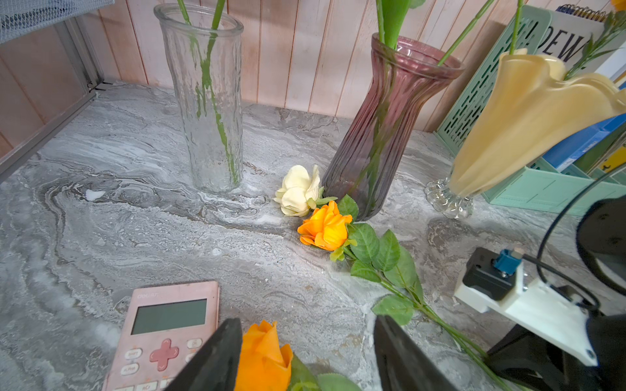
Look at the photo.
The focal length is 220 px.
Suppose the wrist-camera picture is spun 180 degrees. Of the orange rose at (x=322, y=230) or the pink calculator, which ends up closer to the image's top?

The pink calculator

If a banner gradually covered the image from the top down, which of the orange rose at (x=322, y=230) or the pink calculator would be hidden first?

The orange rose

Which way should a virtual pan shift the view, left or right, so that the pink calculator drifts toward the edge?

Right

In the camera image, which way should you move to go from the pink calculator toward the orange rose at (x=322, y=230), right or left?

Right

